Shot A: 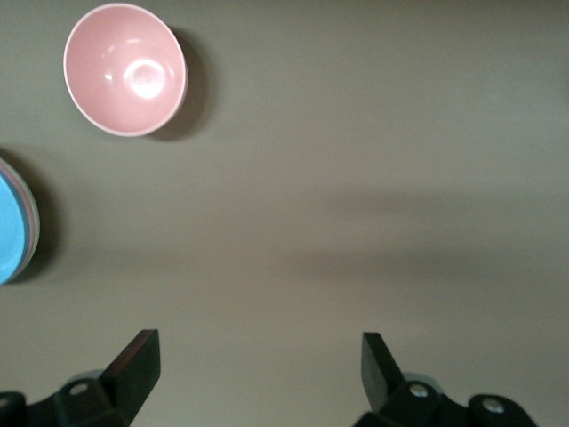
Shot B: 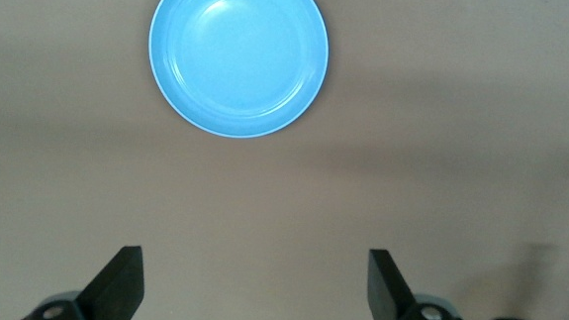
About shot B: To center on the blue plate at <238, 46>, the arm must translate left.
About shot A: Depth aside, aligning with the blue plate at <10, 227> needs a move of 0.347 m left and 0.011 m up.
